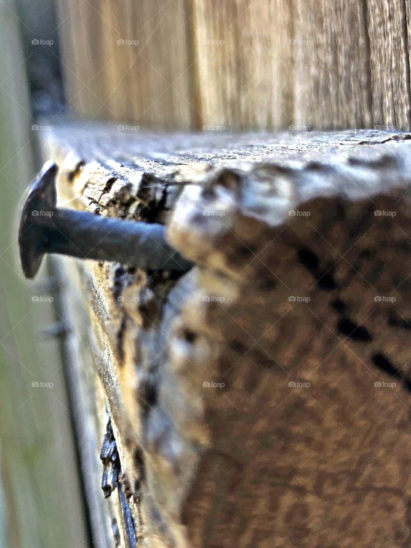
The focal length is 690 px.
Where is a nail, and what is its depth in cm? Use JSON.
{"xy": [87, 234], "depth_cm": 5.1}
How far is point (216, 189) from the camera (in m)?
0.048
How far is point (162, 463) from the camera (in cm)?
5.1
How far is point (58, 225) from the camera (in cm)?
5.1
